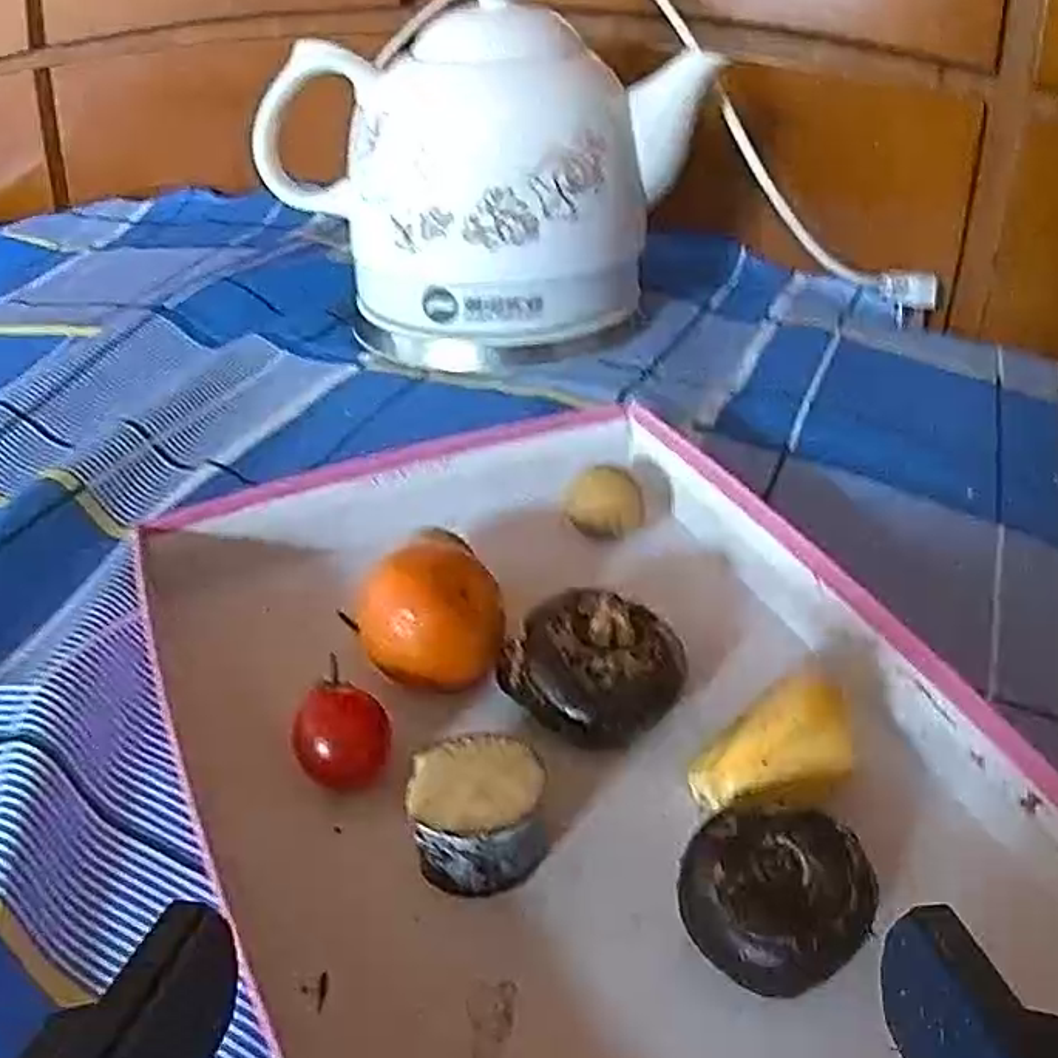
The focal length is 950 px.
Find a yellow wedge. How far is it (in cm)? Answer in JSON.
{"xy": [774, 745], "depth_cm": 22.1}
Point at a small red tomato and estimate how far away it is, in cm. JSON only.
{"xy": [342, 737], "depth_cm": 22.9}
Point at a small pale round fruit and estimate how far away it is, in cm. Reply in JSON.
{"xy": [604, 502], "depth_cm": 31.0}
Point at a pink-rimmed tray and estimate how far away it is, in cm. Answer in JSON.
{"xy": [895, 701], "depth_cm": 25.7}
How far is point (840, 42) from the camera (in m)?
0.45
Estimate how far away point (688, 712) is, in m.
0.27
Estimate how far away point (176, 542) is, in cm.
29.0
